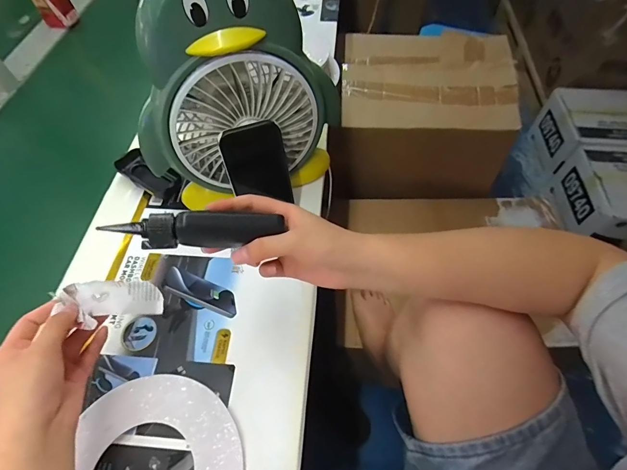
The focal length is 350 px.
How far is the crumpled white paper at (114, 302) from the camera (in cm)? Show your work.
Endpoints: (52, 310), (163, 296)
Actual size ≈ 11.3 cm
Size in the image = √((163 − 52)² + (310 − 296)²) = 112 px
Distance from the camera = focal length × actual size ÷ size in the image = 350 × 11.3 ÷ 112 = 35.3 cm
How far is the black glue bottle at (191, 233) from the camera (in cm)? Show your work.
Endpoints: (96, 229), (286, 231)
Actual size ≈ 15.8 cm
Size in the image = √((286 − 96)² + (231 − 229)²) = 190 px
Distance from the camera = focal length × actual size ÷ size in the image = 350 × 15.8 ÷ 190 = 29.1 cm
